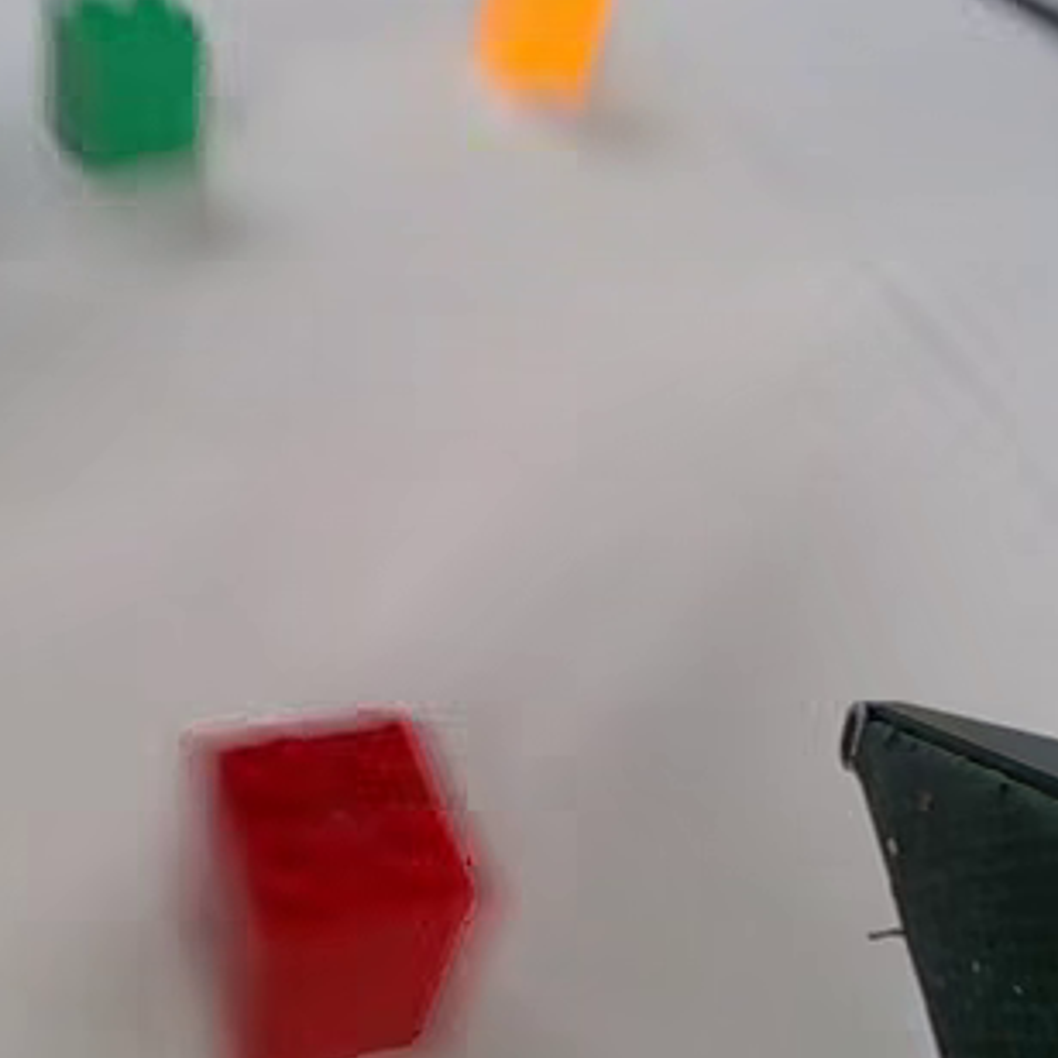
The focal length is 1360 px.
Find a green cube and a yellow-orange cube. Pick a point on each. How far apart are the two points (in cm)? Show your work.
Green cube: at (125, 80), depth: about 34.2 cm
Yellow-orange cube: at (544, 12), depth: about 42.0 cm
Difference across the image: about 13.1 cm
Depth difference = 42.0 - 34.2 = 7.8 cm
Straight-line distance = sqrt(difference across the image^2 + depth difference^2) = sqrt(13.1^2 + 7.8^2) = 15.2 cm
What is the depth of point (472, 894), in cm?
16.4
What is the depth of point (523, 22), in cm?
42.2
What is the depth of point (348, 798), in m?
0.172
